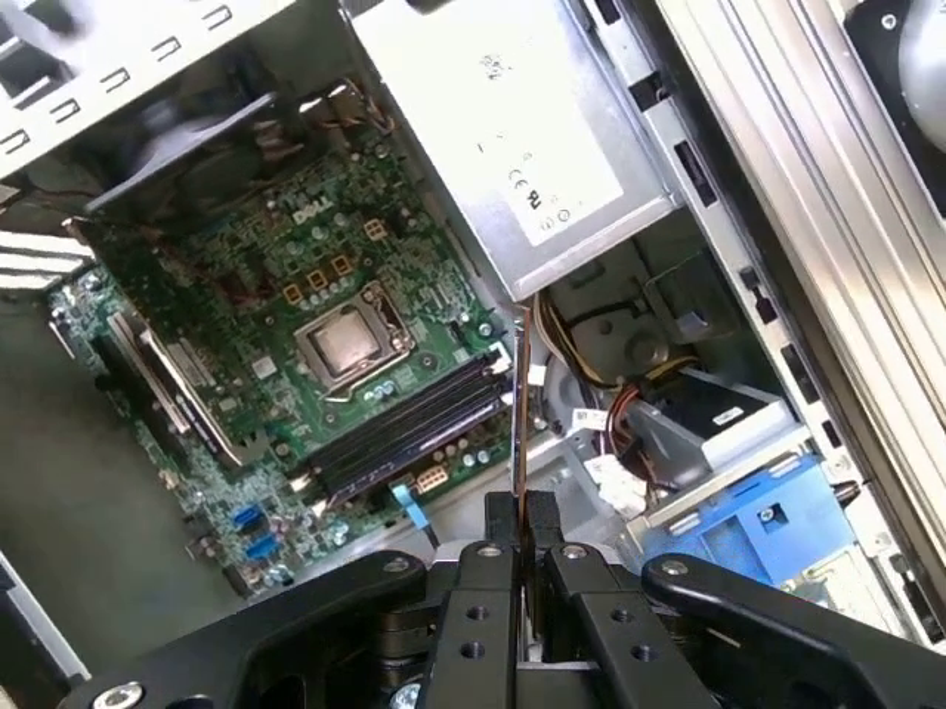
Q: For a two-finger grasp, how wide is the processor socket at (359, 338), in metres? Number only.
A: 0.066
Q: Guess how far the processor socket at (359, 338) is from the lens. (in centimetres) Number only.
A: 37.9
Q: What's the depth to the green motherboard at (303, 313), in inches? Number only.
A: 15.0
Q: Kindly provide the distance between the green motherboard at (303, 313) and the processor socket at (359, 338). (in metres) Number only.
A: 0.041
